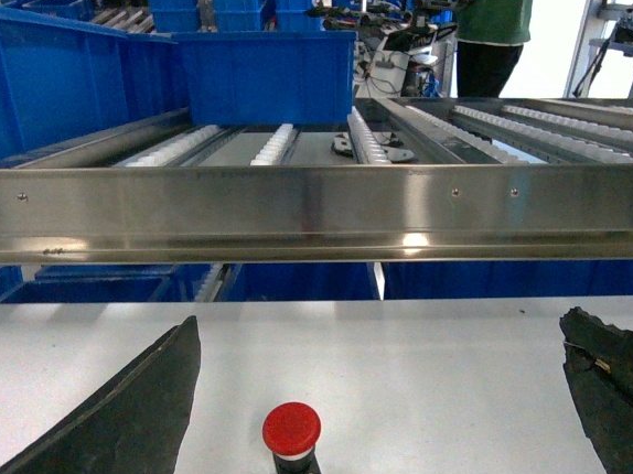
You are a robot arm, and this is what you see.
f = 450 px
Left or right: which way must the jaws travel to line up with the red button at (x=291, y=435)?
Left

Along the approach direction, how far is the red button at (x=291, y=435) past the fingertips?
About 4.0 inches

